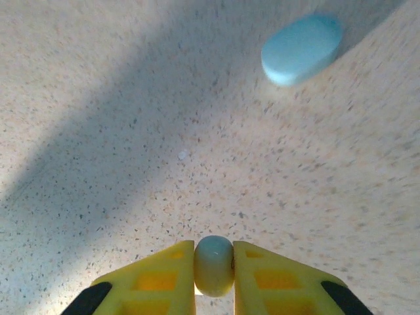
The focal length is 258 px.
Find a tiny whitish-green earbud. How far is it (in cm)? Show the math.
Pixel: (214, 270)
Edges: (214, 235), (214, 296)
Apparent size = 296 - 235 = 61 px
Physical size: about 2.0 cm
Depth = focal length * physical size / apparent size = 258 * 2.0 / 61 = 8.5 cm
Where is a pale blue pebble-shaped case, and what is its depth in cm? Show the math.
Pixel: (302, 49)
Edges: (264, 71), (341, 27)
Apparent size = sqrt((341 - 264)^2 + (71 - 27)^2) = 89 px
Physical size: about 6.1 cm
Depth = focal length * physical size / apparent size = 258 * 6.1 / 89 = 17.7 cm
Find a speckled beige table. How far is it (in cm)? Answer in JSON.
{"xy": [132, 165], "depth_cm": 24.0}
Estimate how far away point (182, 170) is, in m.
0.222
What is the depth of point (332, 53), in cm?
18.1
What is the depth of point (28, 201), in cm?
27.2
